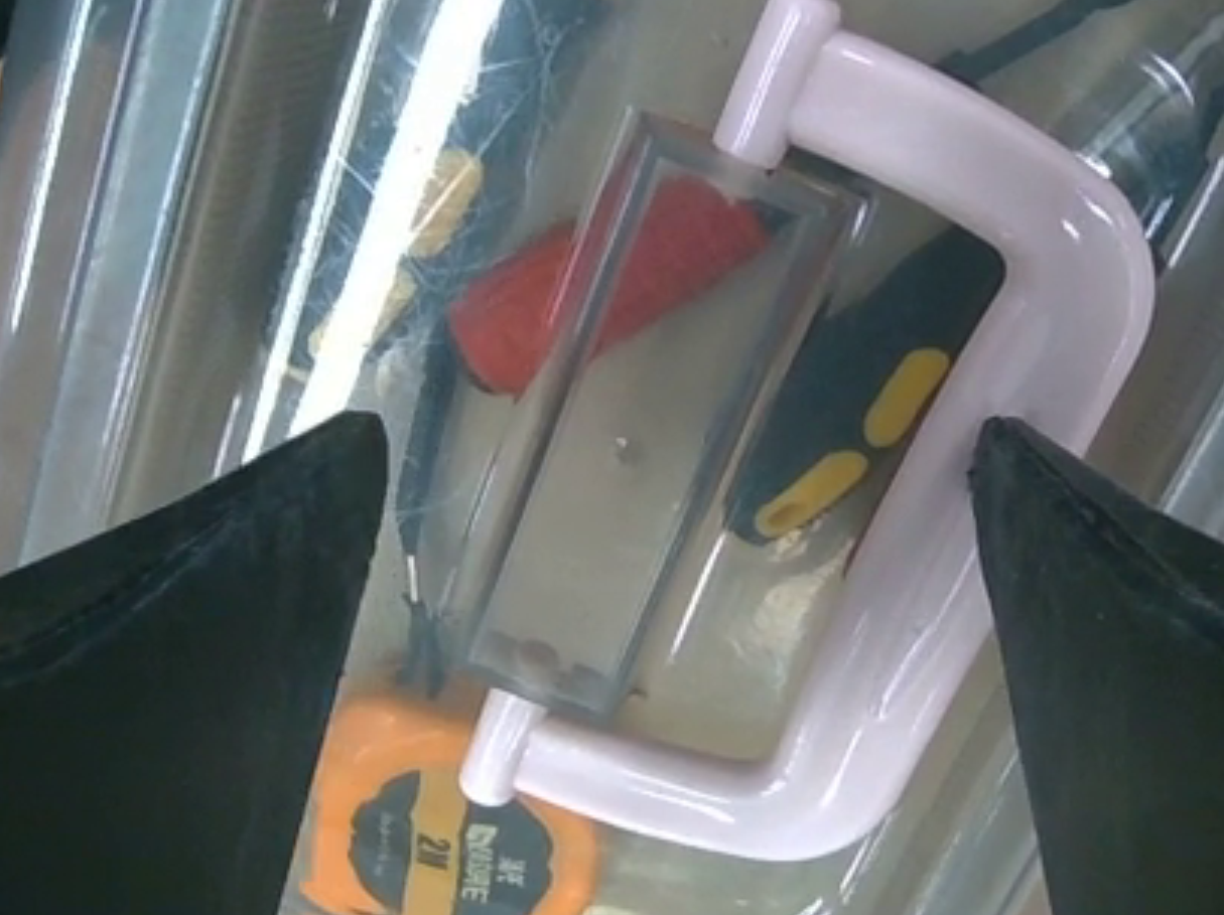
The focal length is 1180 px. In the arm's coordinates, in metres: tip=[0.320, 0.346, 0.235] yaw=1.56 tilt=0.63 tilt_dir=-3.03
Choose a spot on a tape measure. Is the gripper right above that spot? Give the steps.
Tape measure: pixel (454, 877)
Spot straight below the gripper: (683, 425)
Error right in the picture: about -0.051 m
Error up in the picture: about -0.111 m
Picture right, in the arm's axes = (cos(yaw), sin(yaw)) = (cos(1.56), sin(1.56)) = (0.011, 1.000)
Picture up, in the arm's axes = (-sin(yaw), cos(yaw)) = (-1.000, 0.011)
Move = error right * picture right + error up * picture up = -0.051 * (0.011, 1.000) + (-0.111) * (-1.000, 0.011) = (0.110, -0.052) m
Target = tip + move = (0.320, 0.346) + (0.110, -0.052) = (0.430, 0.294) m
Length of the move = sqrt(0.110^2 + (-0.052)^2) = 0.122 m
Lined up (within 0.02 m)? 0.122 >= 0.02, so no
